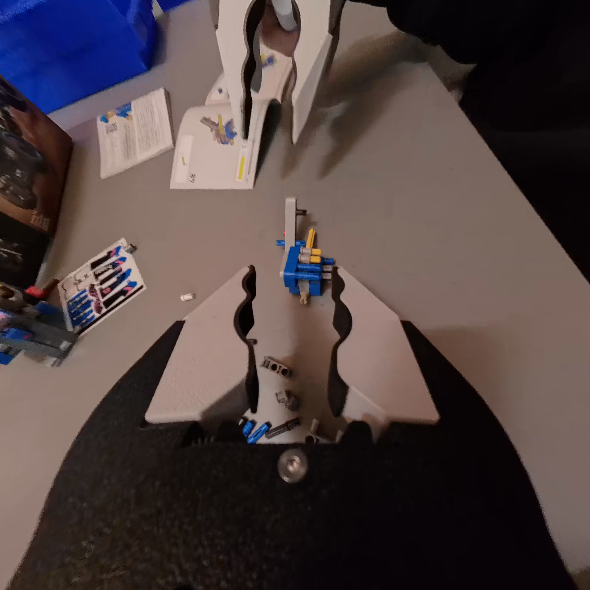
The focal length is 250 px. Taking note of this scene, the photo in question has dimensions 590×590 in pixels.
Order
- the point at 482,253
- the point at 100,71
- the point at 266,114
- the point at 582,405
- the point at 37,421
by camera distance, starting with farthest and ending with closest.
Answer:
the point at 100,71 > the point at 266,114 > the point at 37,421 > the point at 482,253 > the point at 582,405

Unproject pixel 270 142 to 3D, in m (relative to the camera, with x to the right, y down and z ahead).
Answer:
(-0.027, -0.166, 0.270)

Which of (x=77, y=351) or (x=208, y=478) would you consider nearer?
(x=208, y=478)

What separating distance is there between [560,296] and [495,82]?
0.20 metres

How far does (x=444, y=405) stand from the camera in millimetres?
65

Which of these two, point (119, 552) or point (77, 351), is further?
point (77, 351)

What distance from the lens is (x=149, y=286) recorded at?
0.23 metres

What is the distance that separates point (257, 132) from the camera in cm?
25.8

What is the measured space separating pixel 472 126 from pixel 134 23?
47.6cm

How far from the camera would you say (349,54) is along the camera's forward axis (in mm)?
296

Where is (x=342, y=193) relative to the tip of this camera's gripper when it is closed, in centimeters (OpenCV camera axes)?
(4.3, -7.7, 7.0)

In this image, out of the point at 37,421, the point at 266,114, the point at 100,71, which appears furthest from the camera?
the point at 100,71

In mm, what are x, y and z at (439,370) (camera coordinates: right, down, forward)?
(44, 23, 75)

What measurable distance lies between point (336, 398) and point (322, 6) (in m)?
0.23

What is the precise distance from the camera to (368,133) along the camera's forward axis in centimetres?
24.2

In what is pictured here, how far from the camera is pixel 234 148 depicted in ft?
0.85

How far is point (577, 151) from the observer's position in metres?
0.17

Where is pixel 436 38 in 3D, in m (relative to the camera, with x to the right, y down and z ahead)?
(0.134, -0.242, 0.234)

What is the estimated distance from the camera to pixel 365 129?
0.806ft

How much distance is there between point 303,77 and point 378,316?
0.17 meters

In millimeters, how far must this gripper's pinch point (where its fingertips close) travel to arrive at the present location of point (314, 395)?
84

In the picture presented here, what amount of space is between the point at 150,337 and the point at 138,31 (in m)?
0.46

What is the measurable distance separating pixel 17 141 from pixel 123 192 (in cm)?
12.6

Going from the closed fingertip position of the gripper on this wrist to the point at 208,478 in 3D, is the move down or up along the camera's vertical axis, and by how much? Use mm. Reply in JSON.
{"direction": "down", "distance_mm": 50}

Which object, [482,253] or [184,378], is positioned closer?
[184,378]

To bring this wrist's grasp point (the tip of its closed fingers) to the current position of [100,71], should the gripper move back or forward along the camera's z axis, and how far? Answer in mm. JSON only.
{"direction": "forward", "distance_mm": 236}

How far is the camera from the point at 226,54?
0.17 metres
